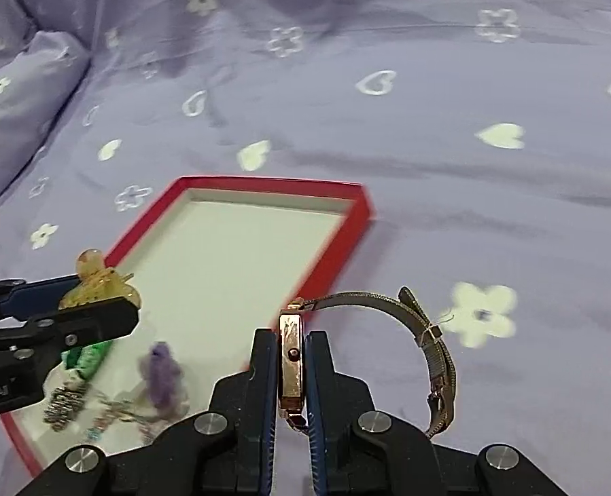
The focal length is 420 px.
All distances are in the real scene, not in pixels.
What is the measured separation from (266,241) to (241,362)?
10.7 cm

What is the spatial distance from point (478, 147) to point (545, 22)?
0.594 ft

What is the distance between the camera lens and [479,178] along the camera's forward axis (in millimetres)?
279

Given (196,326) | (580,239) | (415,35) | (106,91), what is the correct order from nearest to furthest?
(580,239) < (196,326) < (415,35) < (106,91)

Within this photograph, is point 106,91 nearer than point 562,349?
No

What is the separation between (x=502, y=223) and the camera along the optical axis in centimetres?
25.1

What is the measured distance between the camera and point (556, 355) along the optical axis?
18.7 centimetres

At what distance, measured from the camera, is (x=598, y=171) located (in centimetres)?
24.0

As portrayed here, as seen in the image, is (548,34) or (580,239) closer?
(580,239)

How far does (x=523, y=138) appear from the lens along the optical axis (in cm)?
28.4

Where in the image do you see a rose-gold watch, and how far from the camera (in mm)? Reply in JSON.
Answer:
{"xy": [289, 354], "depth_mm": 120}

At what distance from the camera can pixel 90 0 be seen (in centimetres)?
57.3

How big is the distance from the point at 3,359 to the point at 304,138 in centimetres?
32.9

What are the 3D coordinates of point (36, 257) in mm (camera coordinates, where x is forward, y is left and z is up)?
(428, 322, -14)

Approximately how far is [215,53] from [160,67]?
4.60 inches

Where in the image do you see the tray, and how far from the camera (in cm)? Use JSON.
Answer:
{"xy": [344, 229], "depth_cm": 27.0}

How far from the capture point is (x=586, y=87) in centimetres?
28.7

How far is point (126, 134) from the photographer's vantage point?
1.740ft

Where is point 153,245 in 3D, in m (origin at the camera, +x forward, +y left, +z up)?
(0.383, 0.145, 0.001)
